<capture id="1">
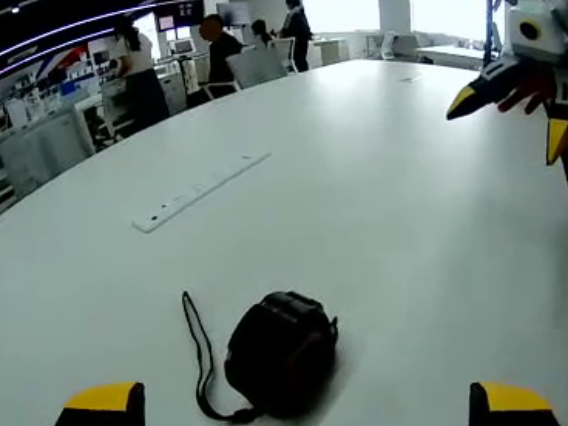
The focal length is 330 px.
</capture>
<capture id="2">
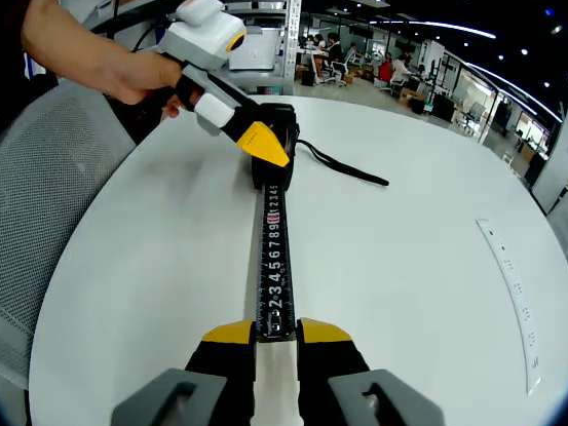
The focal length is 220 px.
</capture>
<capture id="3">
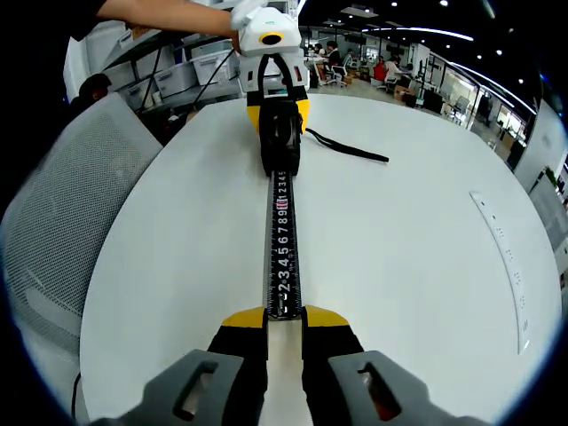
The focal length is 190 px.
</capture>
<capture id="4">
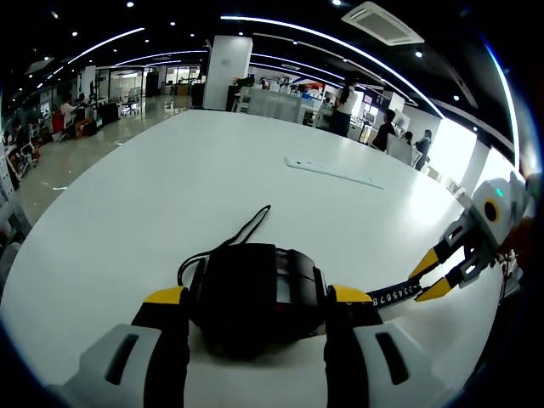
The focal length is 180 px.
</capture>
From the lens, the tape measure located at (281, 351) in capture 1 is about 0.6 ft away.
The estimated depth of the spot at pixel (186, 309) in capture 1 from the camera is 1.1 ft.
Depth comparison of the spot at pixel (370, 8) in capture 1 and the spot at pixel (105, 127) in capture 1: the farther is the spot at pixel (370, 8) in capture 1.
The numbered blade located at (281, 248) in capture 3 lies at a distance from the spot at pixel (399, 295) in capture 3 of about 0.4 ft.
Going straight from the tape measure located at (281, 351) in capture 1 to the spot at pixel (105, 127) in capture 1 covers 11.3 ft.
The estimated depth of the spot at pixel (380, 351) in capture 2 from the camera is 0.4 ft.
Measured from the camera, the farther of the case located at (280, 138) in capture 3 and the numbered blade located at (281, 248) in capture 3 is the case.
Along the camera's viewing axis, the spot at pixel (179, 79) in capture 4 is 15.1 ft out.
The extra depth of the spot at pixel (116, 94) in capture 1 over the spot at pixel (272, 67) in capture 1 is 3.4 ft.
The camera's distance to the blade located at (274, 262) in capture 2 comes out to 0.5 ft.
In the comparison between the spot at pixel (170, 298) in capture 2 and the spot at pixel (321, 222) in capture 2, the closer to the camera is the spot at pixel (170, 298) in capture 2.
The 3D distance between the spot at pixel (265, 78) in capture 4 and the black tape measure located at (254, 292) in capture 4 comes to 21.8 ft.
